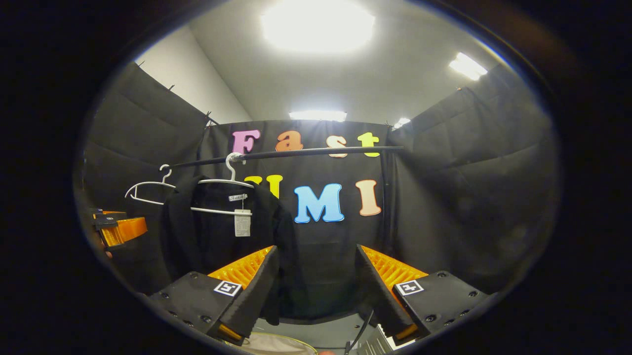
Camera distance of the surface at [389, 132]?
129.9 cm
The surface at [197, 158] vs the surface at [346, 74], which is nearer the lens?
The surface at [197, 158]
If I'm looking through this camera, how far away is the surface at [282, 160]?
119.9 cm
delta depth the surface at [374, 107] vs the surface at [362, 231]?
166.9 cm
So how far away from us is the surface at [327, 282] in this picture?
87.2 cm
